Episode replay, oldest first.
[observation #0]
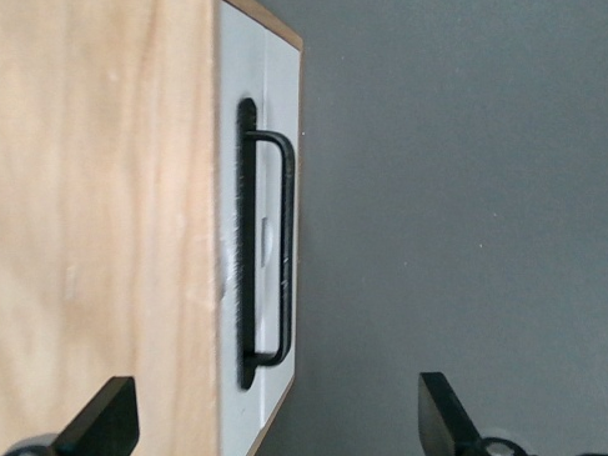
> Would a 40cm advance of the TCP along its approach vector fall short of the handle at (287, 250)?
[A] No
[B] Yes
[A]
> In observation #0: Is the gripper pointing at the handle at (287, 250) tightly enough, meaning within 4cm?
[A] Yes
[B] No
[A]
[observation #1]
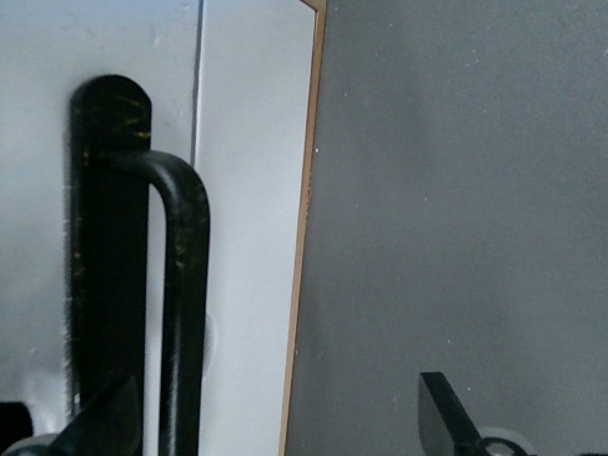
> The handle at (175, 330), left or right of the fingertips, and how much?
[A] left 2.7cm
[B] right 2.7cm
[A]
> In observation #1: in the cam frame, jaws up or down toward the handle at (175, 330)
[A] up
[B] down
[A]
